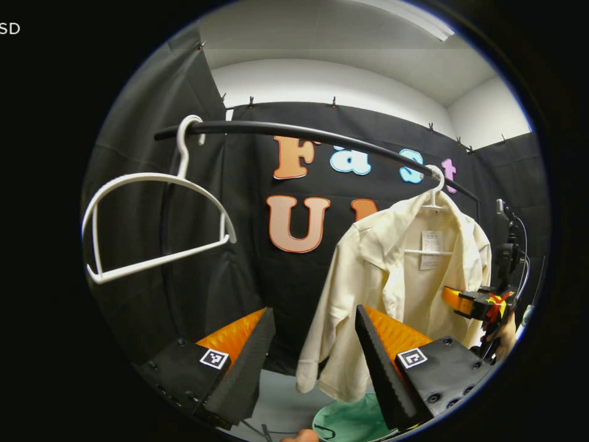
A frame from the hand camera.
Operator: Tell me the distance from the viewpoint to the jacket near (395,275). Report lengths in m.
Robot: ~0.279 m
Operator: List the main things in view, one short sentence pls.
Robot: There are gripper jaws with square markers, a black rail, white hangers, a cream jacket, colourful letters and black curtains.
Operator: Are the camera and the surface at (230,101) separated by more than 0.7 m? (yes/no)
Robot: Yes
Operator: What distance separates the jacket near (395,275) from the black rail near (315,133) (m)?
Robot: ~0.271 m
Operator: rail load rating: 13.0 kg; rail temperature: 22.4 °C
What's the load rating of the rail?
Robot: The rail's load rating is 13.0 kg.
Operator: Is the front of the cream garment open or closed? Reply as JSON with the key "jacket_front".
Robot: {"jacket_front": "open"}
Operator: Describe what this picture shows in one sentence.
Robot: A fisheye view past two black-and-orange gripper jaws shows a black rail with a white hanger and a cream jacket hanging from it, in front of black curtains with colourful letters.
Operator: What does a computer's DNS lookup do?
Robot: It translates a domain name into an IP address.
